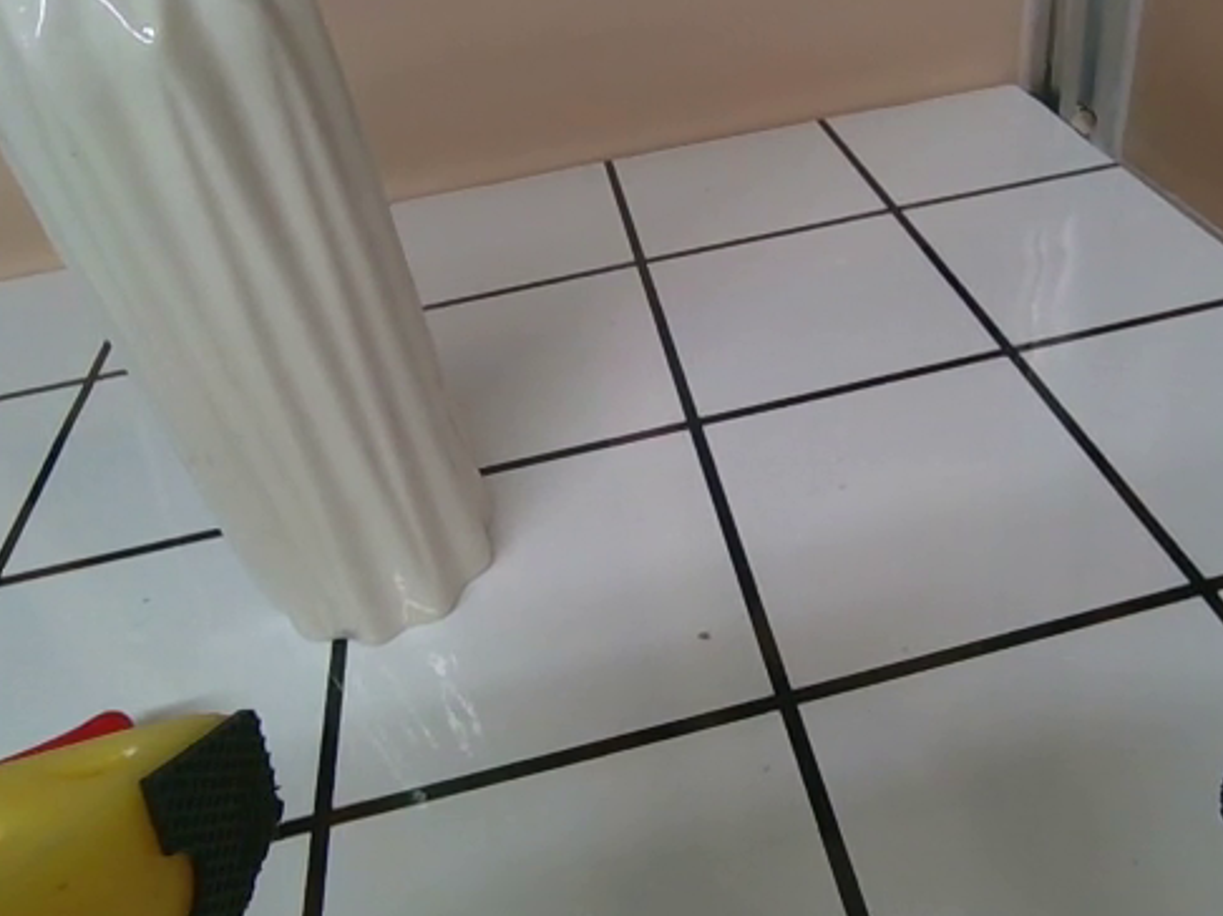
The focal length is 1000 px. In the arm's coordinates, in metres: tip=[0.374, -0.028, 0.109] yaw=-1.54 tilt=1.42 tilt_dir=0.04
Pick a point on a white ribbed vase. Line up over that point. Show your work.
White ribbed vase: at (222, 212)
Where the gripper would land: below the picture
Gap right in the picture ≈ -0.089 m
Gap up in the picture ≈ 0.104 m
Picture right, in the arm's axes = (cos(yaw), sin(yaw)) = (cos(-1.54), sin(-1.54)) = (0.031, -1.000)
Picture up, in the arm's axes = (-sin(yaw), cos(yaw)) = (1.000, 0.031)
Move = gap right * picture right + gap up * picture up = -0.089 * (0.031, -1.000) + 0.104 * (1.000, 0.031) = (0.101, 0.092) m
New position = tip + move = (0.374, -0.028) + (0.101, 0.092) = (0.475, 0.064) m
Length of the move = sqrt(0.101^2 + 0.092^2) = 0.137 m
Lined up already (within 0.02 m)? 0.137 >= 0.02, so no
